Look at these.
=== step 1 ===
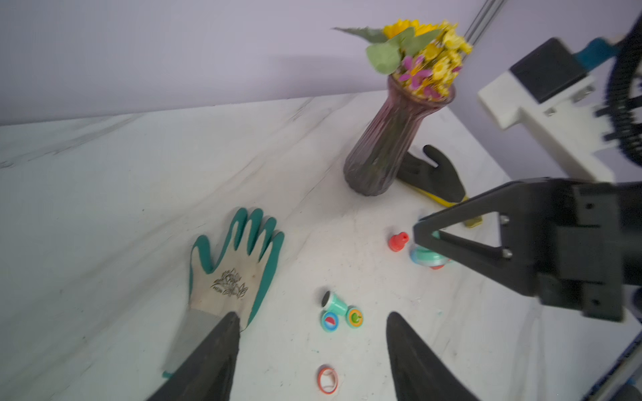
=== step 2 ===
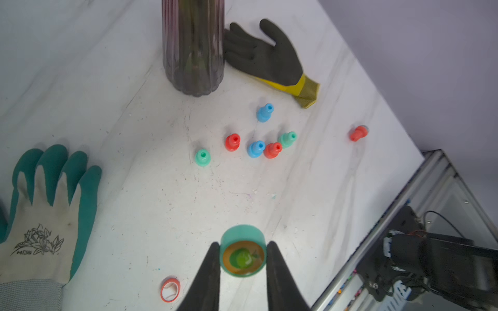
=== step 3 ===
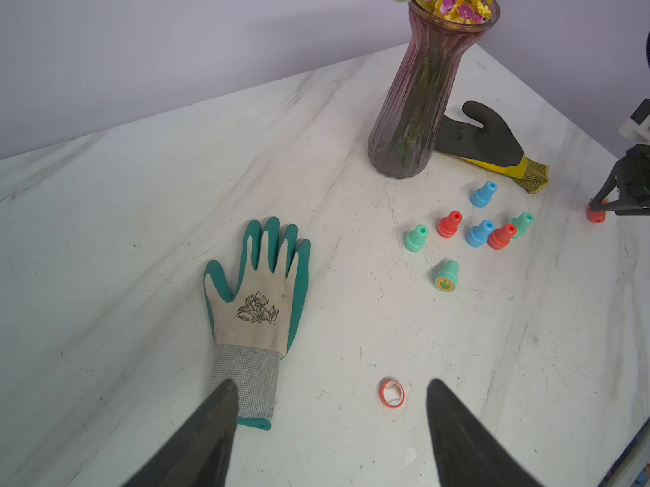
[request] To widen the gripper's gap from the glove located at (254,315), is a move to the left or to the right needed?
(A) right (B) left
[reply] (A) right
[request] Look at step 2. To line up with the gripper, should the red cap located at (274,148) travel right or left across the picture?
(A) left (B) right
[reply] (A) left
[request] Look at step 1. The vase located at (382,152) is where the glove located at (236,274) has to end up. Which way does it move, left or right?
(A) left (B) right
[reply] (B) right
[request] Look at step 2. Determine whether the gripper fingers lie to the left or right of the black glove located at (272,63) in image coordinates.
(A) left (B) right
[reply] (A) left
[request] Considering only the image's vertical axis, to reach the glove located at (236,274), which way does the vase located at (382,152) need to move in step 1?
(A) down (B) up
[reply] (A) down
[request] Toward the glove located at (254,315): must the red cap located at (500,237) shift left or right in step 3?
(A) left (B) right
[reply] (A) left
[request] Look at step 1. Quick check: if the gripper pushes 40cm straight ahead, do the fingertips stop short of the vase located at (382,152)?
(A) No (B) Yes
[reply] (A) No
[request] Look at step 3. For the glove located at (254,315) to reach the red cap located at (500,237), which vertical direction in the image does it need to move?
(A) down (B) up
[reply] (B) up
